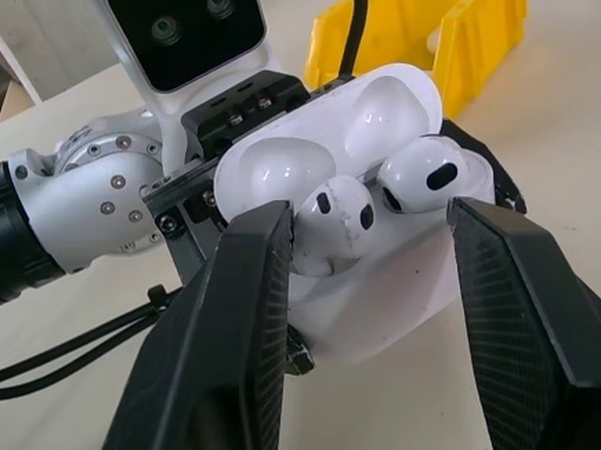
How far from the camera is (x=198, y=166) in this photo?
16.7 cm

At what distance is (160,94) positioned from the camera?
0.173 m

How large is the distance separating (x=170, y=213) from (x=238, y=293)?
0.326 feet

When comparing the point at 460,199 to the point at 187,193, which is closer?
the point at 460,199

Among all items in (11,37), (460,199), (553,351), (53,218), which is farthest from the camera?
(11,37)

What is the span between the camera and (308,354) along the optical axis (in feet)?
0.402

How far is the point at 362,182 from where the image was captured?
0.372 ft

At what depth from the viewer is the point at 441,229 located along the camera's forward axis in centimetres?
11.2

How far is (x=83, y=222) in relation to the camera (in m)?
0.226

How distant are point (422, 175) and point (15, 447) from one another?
251 millimetres

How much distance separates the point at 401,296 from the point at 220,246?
5.3 cm

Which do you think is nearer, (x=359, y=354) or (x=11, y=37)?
(x=359, y=354)

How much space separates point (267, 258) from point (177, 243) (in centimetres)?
9.3

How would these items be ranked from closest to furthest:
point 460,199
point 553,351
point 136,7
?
point 553,351 → point 460,199 → point 136,7

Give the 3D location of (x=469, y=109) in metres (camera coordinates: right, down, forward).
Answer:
(0.121, -0.083, 0.382)

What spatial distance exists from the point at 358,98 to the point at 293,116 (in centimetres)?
1.5

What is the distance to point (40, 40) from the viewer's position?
851mm

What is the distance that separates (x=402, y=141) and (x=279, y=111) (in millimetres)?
63

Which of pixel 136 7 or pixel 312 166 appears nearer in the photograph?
pixel 312 166

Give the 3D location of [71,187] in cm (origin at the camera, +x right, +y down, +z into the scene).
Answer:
(-9.0, -1.5, 22.3)

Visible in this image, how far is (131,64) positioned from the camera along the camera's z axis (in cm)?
16.3

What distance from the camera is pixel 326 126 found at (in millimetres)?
115

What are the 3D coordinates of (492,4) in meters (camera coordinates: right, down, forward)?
(0.138, -0.159, 0.375)
